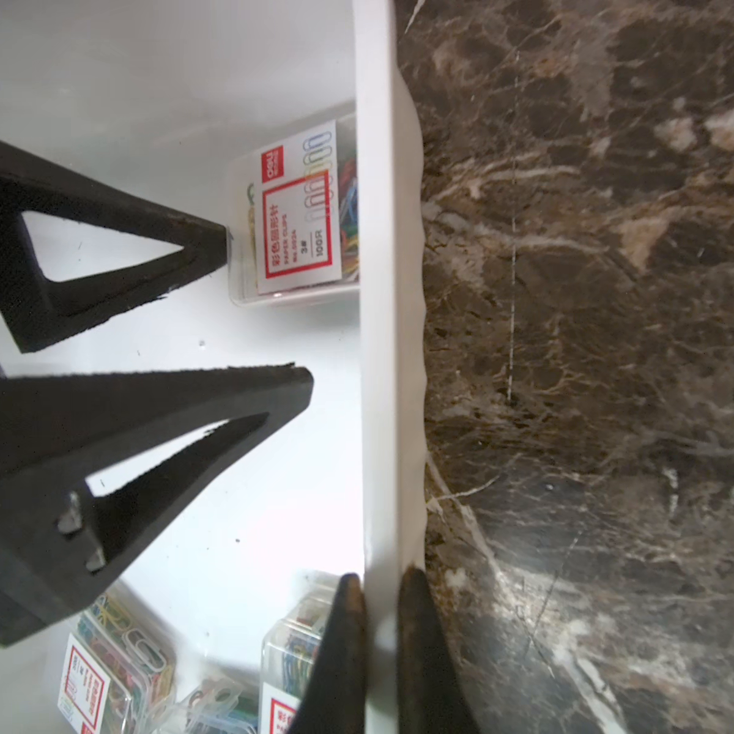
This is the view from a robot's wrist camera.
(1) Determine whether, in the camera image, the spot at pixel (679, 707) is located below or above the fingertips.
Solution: Below
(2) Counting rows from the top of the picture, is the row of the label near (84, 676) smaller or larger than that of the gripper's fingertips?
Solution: Larger
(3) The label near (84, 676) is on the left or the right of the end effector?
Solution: Left
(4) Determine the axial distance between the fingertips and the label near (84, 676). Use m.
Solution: About 0.058 m
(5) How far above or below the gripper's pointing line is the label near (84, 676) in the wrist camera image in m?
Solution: Down 0.141 m
